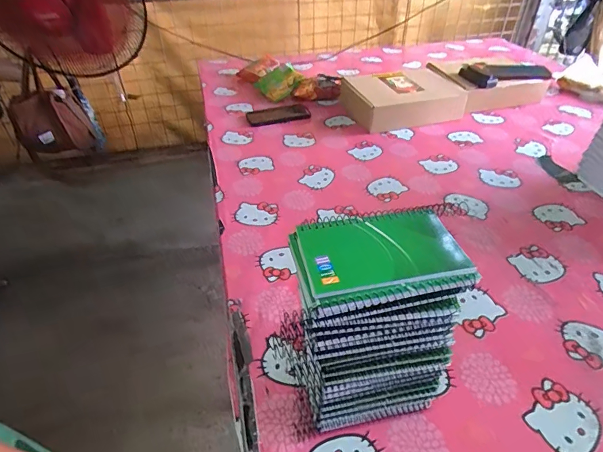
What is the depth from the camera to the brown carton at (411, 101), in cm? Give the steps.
Edge pixels: (342, 106), (466, 92)
Real size across the line of sight: about 33.1 cm
Size in the image = sqrt((466 - 342)^2 + (106 - 92)^2) = 125 px
Focal length: about 400 px
Distance = focal length * real size / size in the image = 400 * 33.1 / 125 = 105.9 cm
